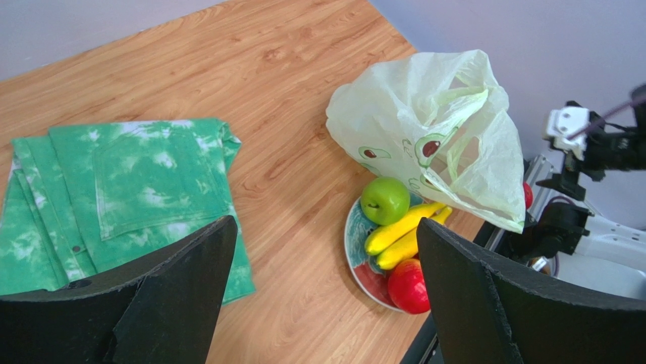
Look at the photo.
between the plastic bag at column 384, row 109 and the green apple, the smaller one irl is the green apple.
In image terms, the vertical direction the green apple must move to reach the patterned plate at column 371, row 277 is down.
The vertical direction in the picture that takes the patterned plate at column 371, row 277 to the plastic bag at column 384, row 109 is up.
